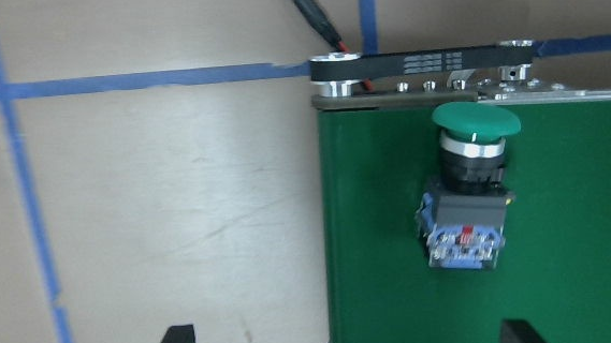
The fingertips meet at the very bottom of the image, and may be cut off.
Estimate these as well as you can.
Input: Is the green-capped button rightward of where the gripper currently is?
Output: Yes.
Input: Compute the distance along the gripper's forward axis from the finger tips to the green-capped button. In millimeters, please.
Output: Projected onto the approach axis, the distance from the fingertips to the green-capped button comes to 77 millimeters.
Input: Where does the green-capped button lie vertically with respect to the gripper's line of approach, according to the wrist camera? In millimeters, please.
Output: In the wrist view, the vertical jog that puts the tool tip in line with the green-capped button is 65 millimeters up.
